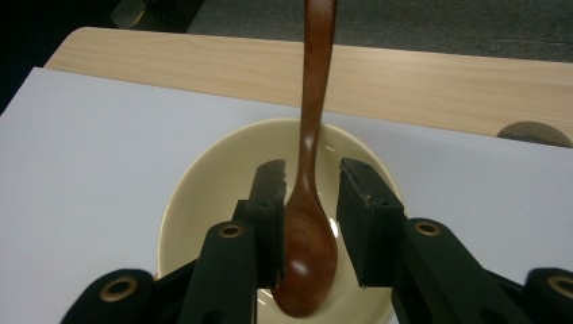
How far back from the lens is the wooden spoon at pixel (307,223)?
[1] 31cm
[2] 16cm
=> [2] 16cm
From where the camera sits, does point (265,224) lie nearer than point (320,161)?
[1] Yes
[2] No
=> [1] Yes
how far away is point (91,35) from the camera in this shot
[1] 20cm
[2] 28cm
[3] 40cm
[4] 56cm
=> [3] 40cm
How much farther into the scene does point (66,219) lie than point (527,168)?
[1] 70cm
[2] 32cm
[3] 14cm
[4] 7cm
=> [4] 7cm
